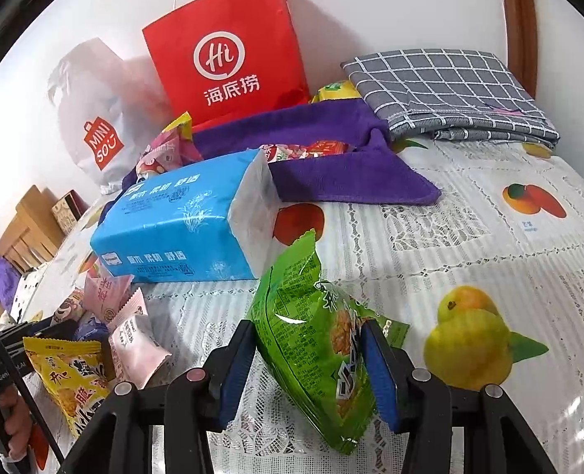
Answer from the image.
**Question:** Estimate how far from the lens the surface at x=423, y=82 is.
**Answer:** 0.313 m

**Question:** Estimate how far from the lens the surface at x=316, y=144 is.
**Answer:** 0.250 m

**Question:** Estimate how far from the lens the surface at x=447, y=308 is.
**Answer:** 0.117 m

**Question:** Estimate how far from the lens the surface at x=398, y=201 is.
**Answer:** 0.186 m

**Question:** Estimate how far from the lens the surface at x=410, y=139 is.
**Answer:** 0.265 m

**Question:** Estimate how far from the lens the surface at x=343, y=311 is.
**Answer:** 0.099 m

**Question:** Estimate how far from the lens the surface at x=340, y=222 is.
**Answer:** 0.190 m

